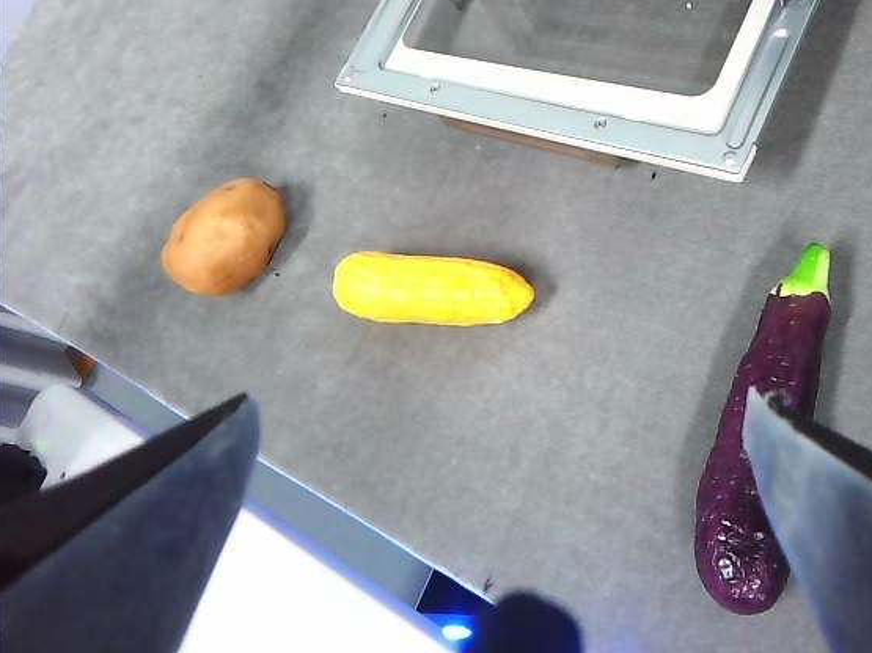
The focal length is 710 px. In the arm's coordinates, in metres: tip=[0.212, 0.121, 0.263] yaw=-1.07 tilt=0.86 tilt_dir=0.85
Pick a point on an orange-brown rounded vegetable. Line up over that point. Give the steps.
Orange-brown rounded vegetable: at (222, 244)
Spot straight below the gripper: (690, 521)
Error right in the picture ≈ -0.293 m
Error up in the picture ≈ 0.185 m
Picture right, in the arm's axes = (cos(yaw), sin(yaw)) = (cos(-1.07), sin(-1.07)) = (0.480, -0.877)
Picture up, in the arm's axes = (-sin(yaw), cos(yaw)) = (0.877, 0.480)
Move = error right × picture right + error up × picture up = -0.293 × (0.480, -0.877) + 0.185 × (0.877, 0.480) = (0.022, 0.346) m
Goal = tip + move = (0.212, 0.121) + (0.022, 0.346) = (0.234, 0.467) m
Distance to move = √(0.022² + 0.346²) = 0.347 m
Lined up before moving (within 0.02 m)? 0.347 ≥ 0.02, so no
